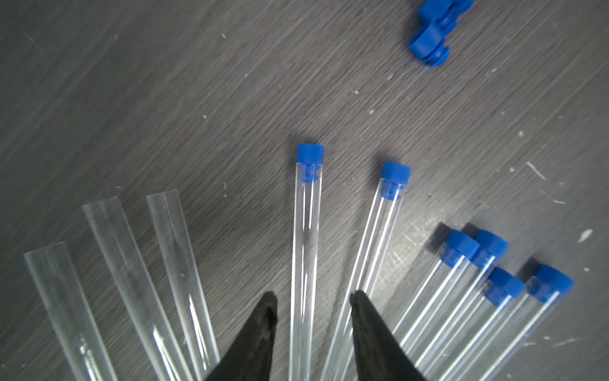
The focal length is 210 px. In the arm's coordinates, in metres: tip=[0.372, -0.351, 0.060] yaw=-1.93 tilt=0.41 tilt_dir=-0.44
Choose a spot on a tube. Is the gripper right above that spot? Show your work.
Tube: pixel (163, 205)
Going straight down, the gripper lands at: (304, 265)
Offset right in the image ≈ -0.087 m
Offset up in the image ≈ 0.037 m
Image right, in the arm's axes = (cos(yaw), sin(yaw)) = (cos(-1.93), sin(-1.93)) = (-0.352, -0.936)
Image up, in the arm's axes = (-sin(yaw), cos(yaw)) = (0.936, -0.352)
Move = offset right × image right + offset up × image up = -0.087 × (-0.352, -0.936) + 0.037 × (0.936, -0.352) = (0.065, 0.068) m
Goal = tip + move = (0.372, -0.351) + (0.065, 0.068) = (0.437, -0.283) m
Length of the move = √(0.065² + 0.068²) = 0.094 m
Lined up (within 0.02 m)? 0.094 ≥ 0.02, so no
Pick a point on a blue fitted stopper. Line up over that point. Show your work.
Blue fitted stopper: pixel (460, 245)
Going straight down, the gripper lands at: (304, 265)
Offset right in the image ≈ 0.092 m
Offset up in the image ≈ 0.015 m
Image right, in the arm's axes = (cos(yaw), sin(yaw)) = (cos(-1.93), sin(-1.93)) = (-0.352, -0.936)
Image up, in the arm's axes = (-sin(yaw), cos(yaw)) = (0.936, -0.352)
Move = offset right × image right + offset up × image up = 0.092 × (-0.352, -0.936) + 0.015 × (0.936, -0.352) = (-0.018, -0.091) m
Goal = tip + move = (0.372, -0.351) + (-0.018, -0.091) = (0.354, -0.442) m
Length of the move = √((-0.018)² + (-0.091)²) = 0.093 m
Lined up already (within 0.02 m)? 0.093 ≥ 0.02, so no
